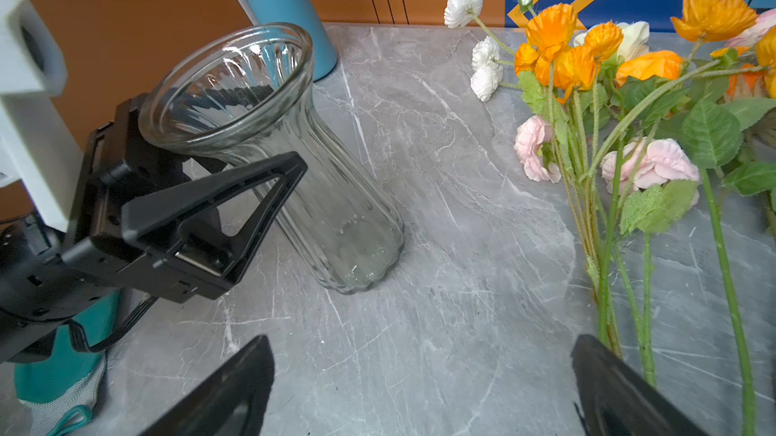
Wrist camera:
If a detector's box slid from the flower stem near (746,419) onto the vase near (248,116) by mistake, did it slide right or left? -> left
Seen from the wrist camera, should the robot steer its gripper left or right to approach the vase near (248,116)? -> left
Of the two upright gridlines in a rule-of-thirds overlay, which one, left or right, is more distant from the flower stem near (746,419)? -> left
